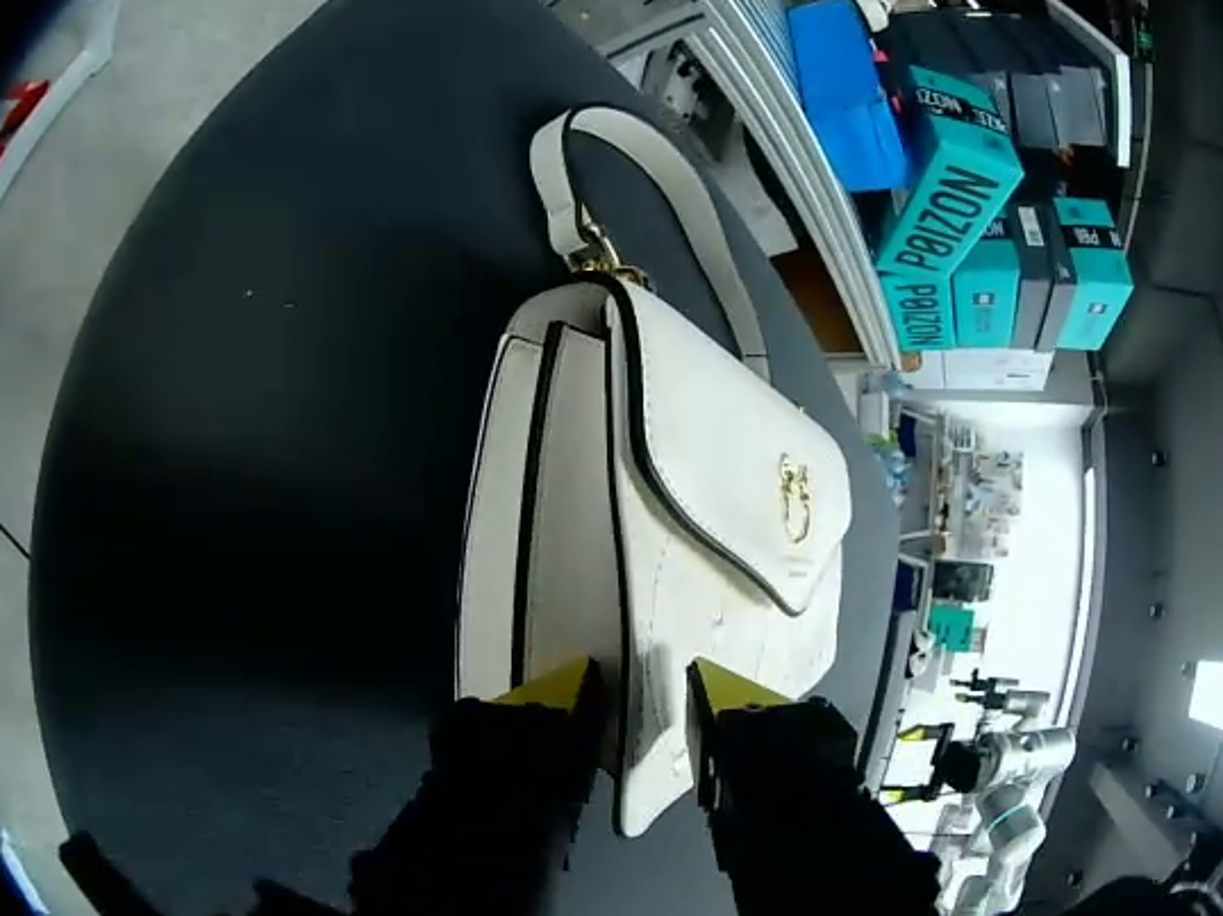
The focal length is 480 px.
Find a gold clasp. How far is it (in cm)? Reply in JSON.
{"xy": [792, 473], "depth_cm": 16.6}
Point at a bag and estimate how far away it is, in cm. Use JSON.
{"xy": [660, 508], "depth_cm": 11.1}
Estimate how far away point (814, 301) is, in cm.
117.9
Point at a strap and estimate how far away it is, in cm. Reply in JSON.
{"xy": [626, 132], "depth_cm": 16.1}
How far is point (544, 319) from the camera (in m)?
0.12
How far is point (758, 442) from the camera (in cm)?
14.6
